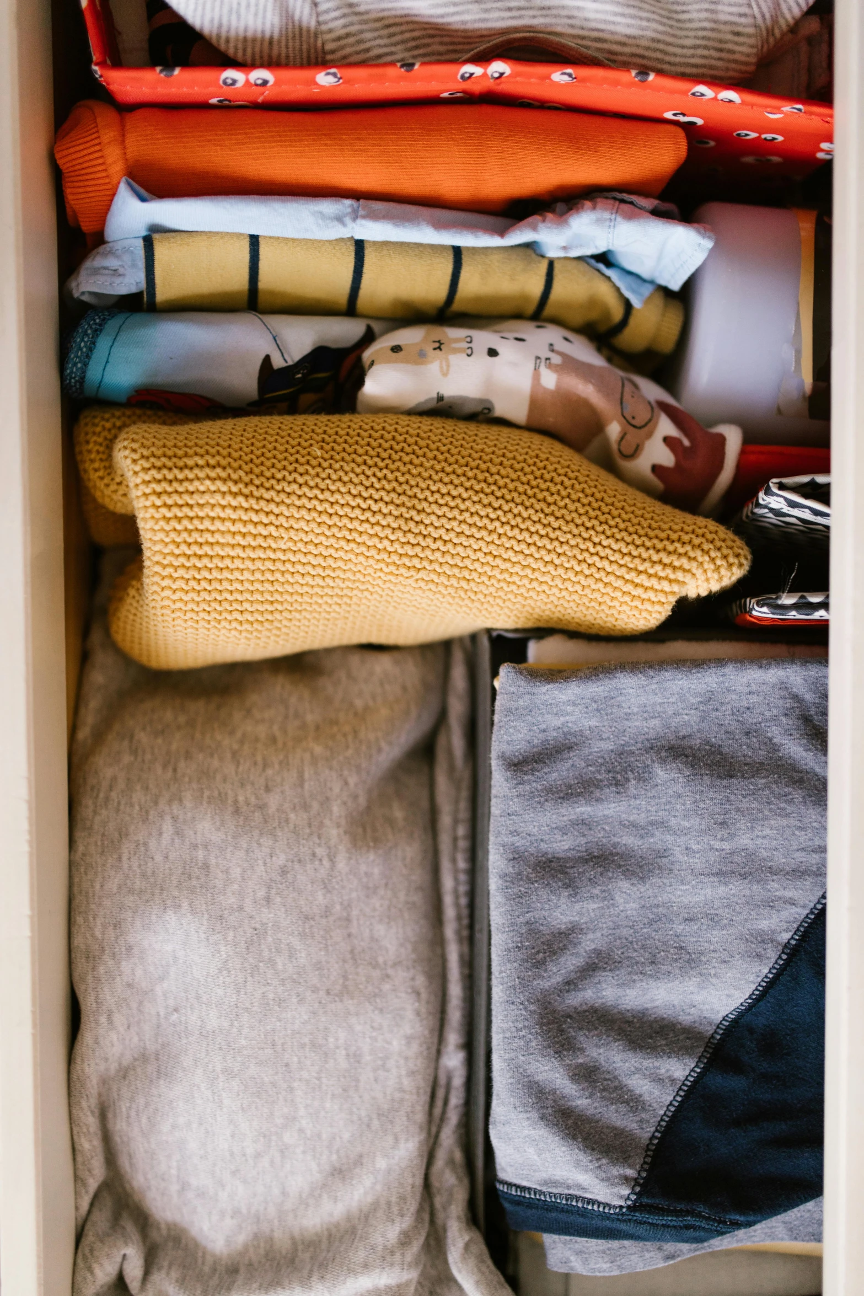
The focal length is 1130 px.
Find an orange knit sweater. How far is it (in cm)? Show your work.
Pixel: (360, 152)
Endpoints: (54, 152), (681, 152)
Span in pixels = 681 - 54 = 627 px
Real span: about 23.9 cm
Depth = focal length * real span / span in pixels = 1130 * 23.9 / 627 = 43.1 cm
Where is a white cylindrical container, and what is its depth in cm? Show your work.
Pixel: (757, 327)
Endpoints: (757, 208), (757, 441)
Span in pixels = 441 - 208 = 233 px
Real span: about 9.9 cm
Depth = focal length * real span / span in pixels = 1130 * 9.9 / 233 = 48.0 cm
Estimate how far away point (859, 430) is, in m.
0.371
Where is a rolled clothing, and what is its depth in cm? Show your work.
Pixel: (382, 537)
Endpoints: (87, 485), (745, 547)
Span in pixels = sqrt((745 - 87)^2 + (547 - 485)^2) = 661 px
Real span: about 25.4 cm
Depth = focal length * real span / span in pixels = 1130 * 25.4 / 661 = 43.4 cm
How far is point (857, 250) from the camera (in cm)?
37.0
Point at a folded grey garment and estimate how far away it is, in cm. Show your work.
Pixel: (655, 949)
Endpoints: (650, 1239), (666, 664)
Span in pixels = sqrt((666 - 650)^2 + (1239 - 664)^2) = 575 px
Real span: about 22.5 cm
Depth = focal length * real span / span in pixels = 1130 * 22.5 / 575 = 44.2 cm
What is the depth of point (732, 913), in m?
0.437
